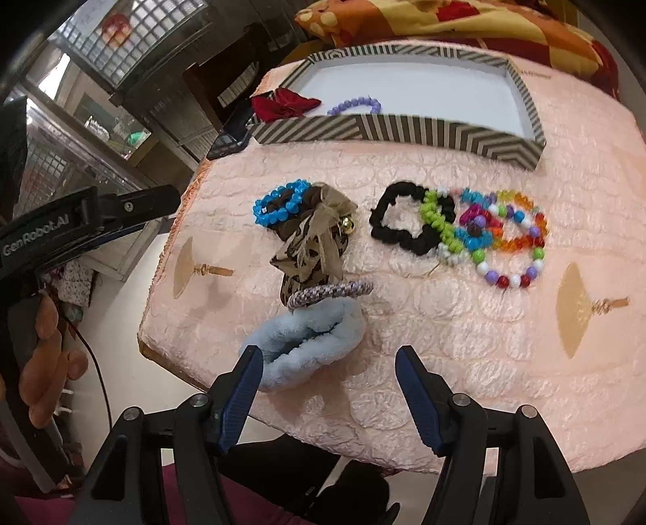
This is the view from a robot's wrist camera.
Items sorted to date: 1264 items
Question: Find the distance between pixel (414, 200) and the camera. Tell me briefly.
Answer: It's about 186 mm away.

Question: how far apart the brown ribboned scrunchie at (315, 242) and pixel (418, 351)
Tell me briefly.
Answer: Approximately 97 mm.

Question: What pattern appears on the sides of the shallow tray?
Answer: Dark and light stripes

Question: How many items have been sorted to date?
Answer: A total of 1264 items have been sorted to date.

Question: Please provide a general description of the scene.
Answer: A table draped in a pale pink textured cloth holds several hair accessories and colourful beaded bands, with a shallow tray at its far side. Two black gripper jaws extend into the view from the bottom, and a person's hand grasps a black device at the left. A patterned fabric in yellow, orange and red is visible in the background.

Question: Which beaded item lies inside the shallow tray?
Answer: A purple beaded band

